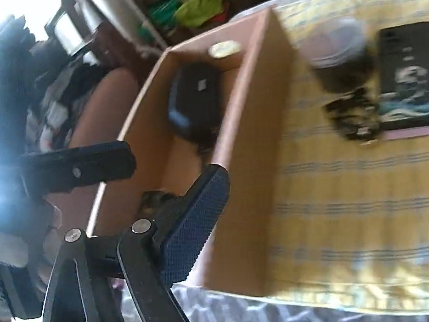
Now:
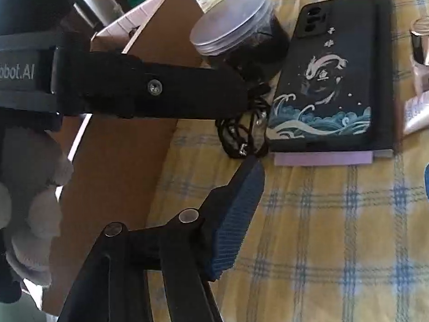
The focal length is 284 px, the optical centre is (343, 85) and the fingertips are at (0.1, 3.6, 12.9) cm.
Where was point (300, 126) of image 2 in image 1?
[404, 112]
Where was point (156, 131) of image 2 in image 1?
[268, 130]
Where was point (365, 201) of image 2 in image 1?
out of view
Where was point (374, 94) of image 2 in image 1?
out of view
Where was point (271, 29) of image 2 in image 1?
[364, 49]
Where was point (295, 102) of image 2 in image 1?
[394, 97]
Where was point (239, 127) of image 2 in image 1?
[353, 117]
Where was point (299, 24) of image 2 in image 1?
[381, 44]
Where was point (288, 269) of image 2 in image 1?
[410, 202]
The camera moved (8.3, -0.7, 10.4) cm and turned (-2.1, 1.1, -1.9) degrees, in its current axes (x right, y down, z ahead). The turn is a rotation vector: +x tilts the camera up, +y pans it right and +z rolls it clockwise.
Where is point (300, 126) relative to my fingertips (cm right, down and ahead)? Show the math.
In image 1: (404, 112)
Lens distortion: small
With the camera's turn undone = (404, 112) rotated by (2.1, -1.1, 1.9) degrees = (397, 103)
Parallax in x = 397 - 300 = 97 px
Pixels from centre = 397 - 343 = 54 px
Depth = (focal length * move right - pixels from centre * move ahead) / parallax = (284 * 8.3 - 54 * 10.4) / 97 = (2357.2 - 561.6) / 97 = 1795.6 / 97 = 18.5 cm
Right of the camera = (x - centre x) * depth / focal length = (300 - 343) * 18.5 / 284 = -2.8 cm
Down from the camera = (y - centre y) * depth / focal length = (126 - 85) * 18.5 / 284 = 2.7 cm
Offset = (right, down, depth) - fingertips = (-2.8, 2.7, 18.5) - (0.1, 3.6, 12.9) = (-2.9, -0.9, 5.6) cm
Between the fingers? no
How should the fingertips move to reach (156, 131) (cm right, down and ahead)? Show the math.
In image 1: (268, 130)
Lens distortion: too large to triangulate
Depth by eye: about 21.7 cm
Right of the camera: about -17.2 cm
Down from the camera: about 4.2 cm
Offset = (right, down, depth) - fingertips = (-17.2, 4.2, 21.7) - (0.1, 3.6, 12.9) = (-17.3, 0.6, 8.8) cm
Between the fingers? no
